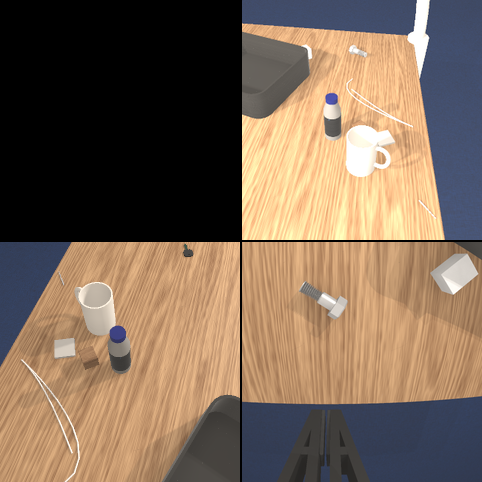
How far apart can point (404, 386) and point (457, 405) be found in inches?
55.32

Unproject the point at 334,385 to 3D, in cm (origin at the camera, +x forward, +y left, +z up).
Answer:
(38.4, 5.1, -4.3)

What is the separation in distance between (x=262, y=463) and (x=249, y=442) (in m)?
0.315

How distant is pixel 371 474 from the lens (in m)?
1.879

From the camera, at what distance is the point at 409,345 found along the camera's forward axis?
1.192 feet

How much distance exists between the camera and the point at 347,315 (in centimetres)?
32.8

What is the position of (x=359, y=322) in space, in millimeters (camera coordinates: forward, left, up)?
(335, 4, 65)

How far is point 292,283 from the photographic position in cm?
29.5

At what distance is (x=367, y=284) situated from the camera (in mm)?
309

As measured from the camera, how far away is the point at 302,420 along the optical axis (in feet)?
4.850

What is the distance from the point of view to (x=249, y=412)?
1404mm

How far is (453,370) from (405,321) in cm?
15.3

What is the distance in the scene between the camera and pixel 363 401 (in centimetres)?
40.7

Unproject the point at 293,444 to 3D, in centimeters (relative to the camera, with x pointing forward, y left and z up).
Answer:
(159.2, 57.0, -70.4)

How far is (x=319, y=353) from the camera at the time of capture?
1.156ft

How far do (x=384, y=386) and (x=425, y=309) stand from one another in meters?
0.162

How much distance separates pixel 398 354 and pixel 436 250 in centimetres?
19.3
